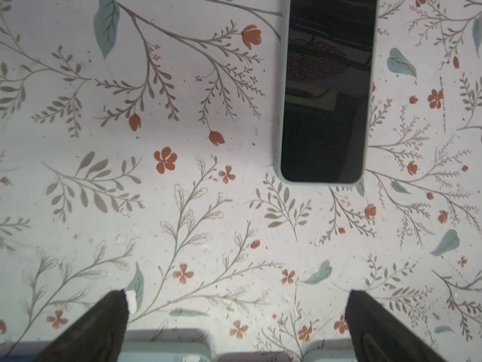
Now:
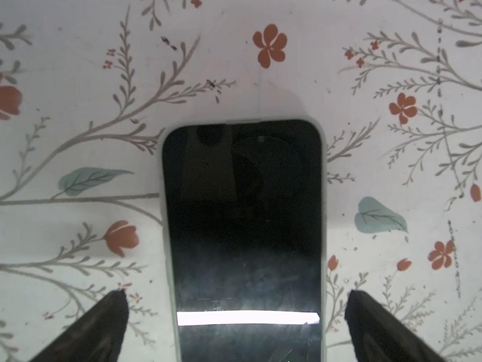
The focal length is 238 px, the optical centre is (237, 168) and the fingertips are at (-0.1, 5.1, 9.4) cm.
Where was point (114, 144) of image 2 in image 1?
out of view
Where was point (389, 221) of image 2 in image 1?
[406, 68]
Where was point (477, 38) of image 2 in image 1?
out of view
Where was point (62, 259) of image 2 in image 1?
[214, 41]
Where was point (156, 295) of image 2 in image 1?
[266, 82]
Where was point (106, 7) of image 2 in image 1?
out of view
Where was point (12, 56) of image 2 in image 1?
out of view
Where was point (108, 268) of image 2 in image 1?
[240, 54]
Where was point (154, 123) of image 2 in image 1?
out of view
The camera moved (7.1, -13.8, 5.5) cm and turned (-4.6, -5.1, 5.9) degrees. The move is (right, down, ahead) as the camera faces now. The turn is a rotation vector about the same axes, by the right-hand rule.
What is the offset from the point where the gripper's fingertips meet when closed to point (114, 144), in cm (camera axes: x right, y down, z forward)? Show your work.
Same point in image 1: out of view, so can't triangulate
Estimated depth ≈ 10.8 cm
Right of the camera = (x - centre x) * depth / focal length = (114 - 237) * 10.8 / 238 = -5.6 cm
Down from the camera = (y - centre y) * depth / focal length = (144 - 168) * 10.8 / 238 = -1.1 cm
Offset = (right, down, depth) - fingertips = (-5.6, -1.1, 10.8) - (-0.1, 5.1, 9.4) = (-5.5, -6.2, 1.4) cm
Would closing now pinch that exact spot? no
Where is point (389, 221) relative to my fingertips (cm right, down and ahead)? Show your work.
Same point in image 1: (406, 68)
Lens distortion: small
Without the rotation = (406, 68) rotated by (4.6, 5.1, -5.9) degrees = (435, 16)
Disparity in y = 16 - 221 = -205 px
Pixels from centre = 16 - 168 = -152 px
Depth = (focal length * move down - pixels from centre * move ahead) / disparity = (238 * (-13.8) - (-152) * 5.5) / (-205) = (-3284.4 - (-836)) / (-205) = -2448.4 / (-205) = 11.9 cm
Right of the camera ≈ 7.6 cm
Down from the camera ≈ 2.5 cm
Offset = (right, down, depth) - fingertips = (7.6, 2.5, 11.9) - (-0.1, 5.1, 9.4) = (7.7, -2.6, 2.5) cm
Would closing now pinch that exact spot? no
